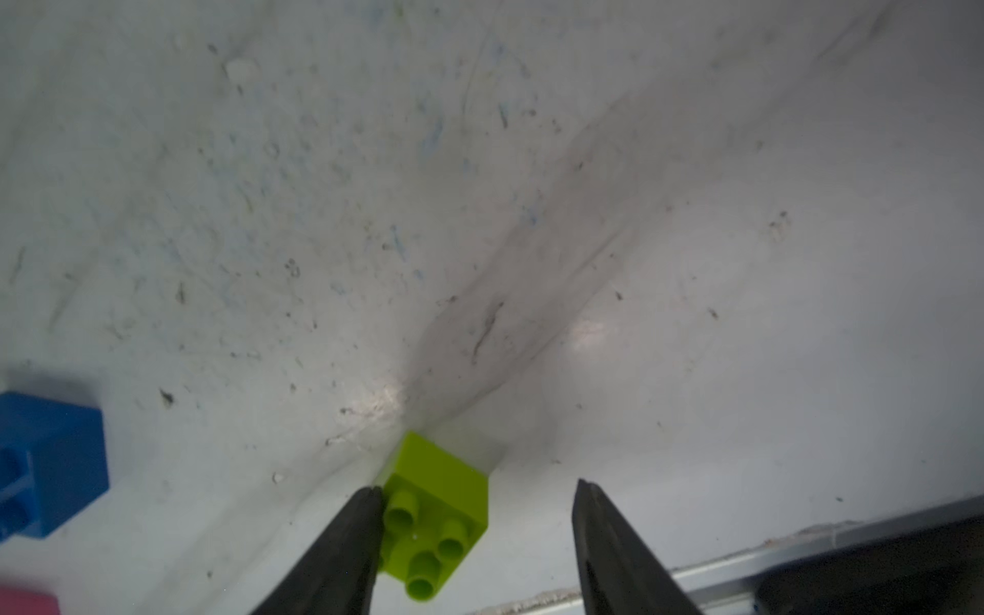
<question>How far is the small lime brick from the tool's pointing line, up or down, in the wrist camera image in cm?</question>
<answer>Up by 0.4 cm.</answer>
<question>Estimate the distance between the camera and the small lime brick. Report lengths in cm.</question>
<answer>9.3 cm.</answer>
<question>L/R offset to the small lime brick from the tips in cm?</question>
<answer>Left by 1.2 cm.</answer>
